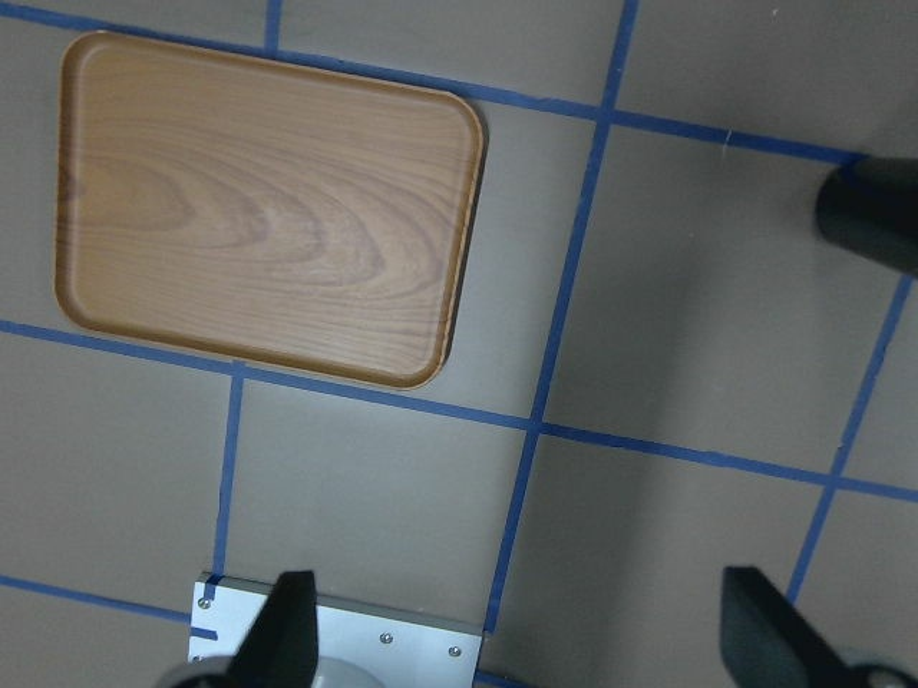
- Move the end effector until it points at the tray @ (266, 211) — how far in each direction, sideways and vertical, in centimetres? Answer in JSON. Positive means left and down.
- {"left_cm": 16.0, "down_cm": -12.2}
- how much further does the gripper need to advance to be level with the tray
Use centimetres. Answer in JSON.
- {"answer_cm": 34.9}
